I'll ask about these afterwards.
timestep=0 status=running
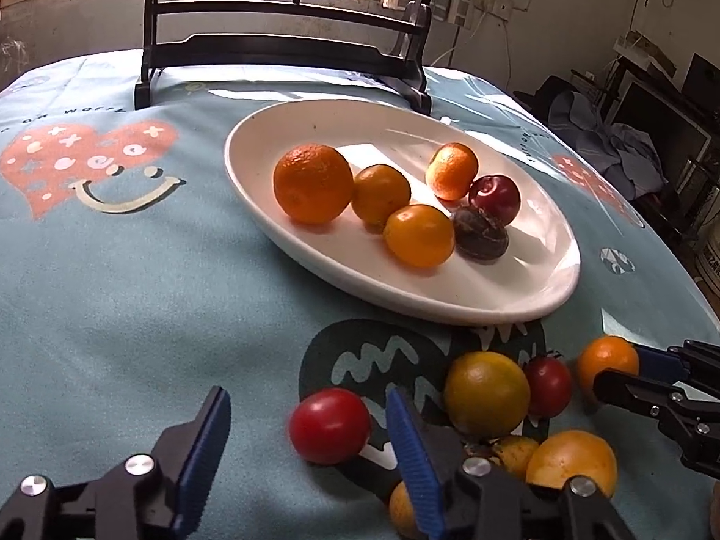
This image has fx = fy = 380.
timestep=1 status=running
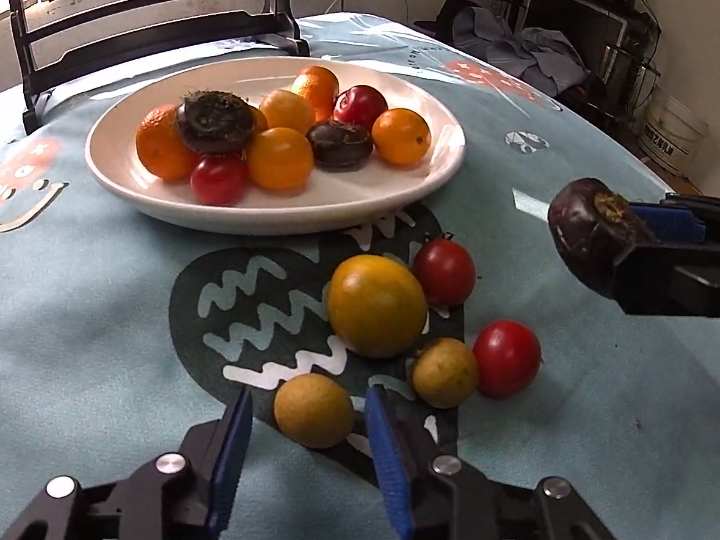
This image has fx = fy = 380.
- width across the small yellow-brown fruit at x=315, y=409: 3 cm.
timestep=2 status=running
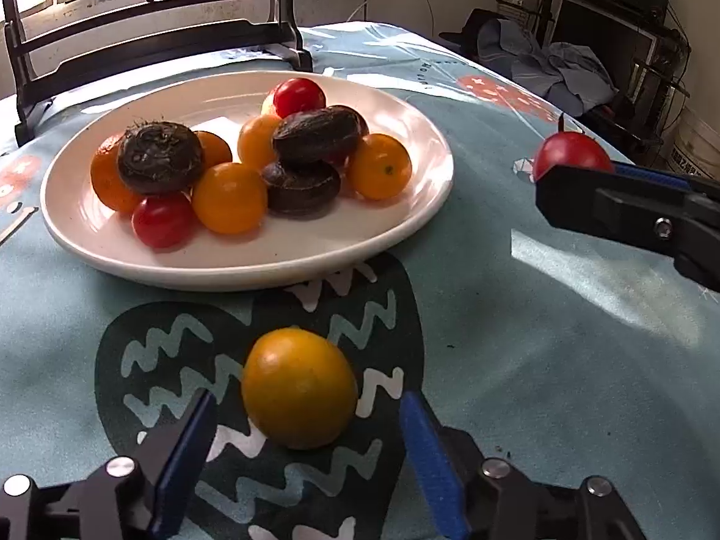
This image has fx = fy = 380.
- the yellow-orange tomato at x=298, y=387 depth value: 11 cm.
